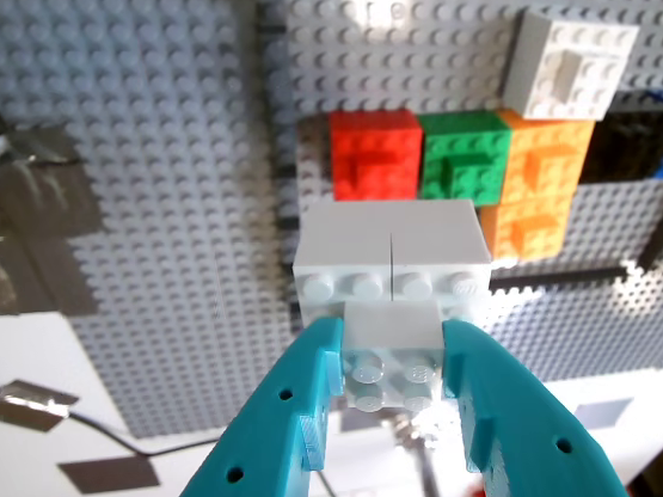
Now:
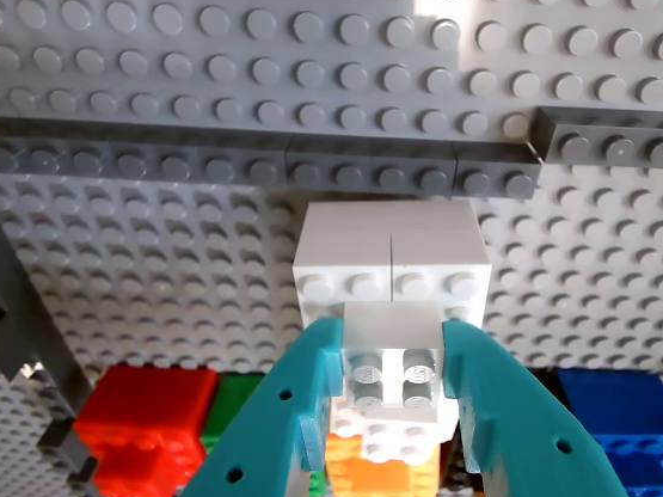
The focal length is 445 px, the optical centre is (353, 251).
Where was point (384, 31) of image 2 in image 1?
out of view
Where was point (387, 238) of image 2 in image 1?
moved
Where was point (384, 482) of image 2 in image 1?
[561, 153]
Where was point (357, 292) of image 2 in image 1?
moved
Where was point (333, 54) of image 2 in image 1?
out of view
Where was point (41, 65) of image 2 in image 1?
out of view
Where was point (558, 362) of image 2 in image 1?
[648, 84]
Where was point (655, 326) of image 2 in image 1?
out of view
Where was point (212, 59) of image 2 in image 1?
out of view
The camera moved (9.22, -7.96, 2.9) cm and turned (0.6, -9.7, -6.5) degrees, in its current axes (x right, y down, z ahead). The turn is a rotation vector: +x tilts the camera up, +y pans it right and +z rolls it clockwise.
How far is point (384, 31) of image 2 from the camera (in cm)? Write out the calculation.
Match in image 1: out of view, so can't triangulate
Depth: about 7.6 cm
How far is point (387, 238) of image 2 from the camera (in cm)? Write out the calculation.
Match in image 1: it moved, so can't triangulate
Depth: about 7.9 cm
